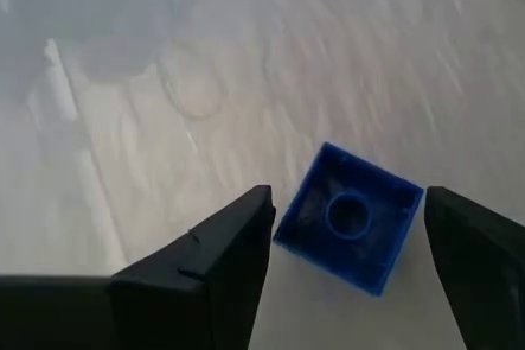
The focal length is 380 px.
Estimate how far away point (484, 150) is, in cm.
14.0
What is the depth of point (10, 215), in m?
0.129
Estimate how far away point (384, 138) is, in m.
0.140
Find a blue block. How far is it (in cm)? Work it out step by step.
Position in the image: (349, 217)
Edges: (299, 192), (402, 244)
Size in the image = sqrt((402 - 299)^2 + (244 - 192)^2) = 115 px
True size ≈ 3.2 cm
Depth = focal length * true size / size in the image = 380 * 3.2 / 115 = 10.6 cm
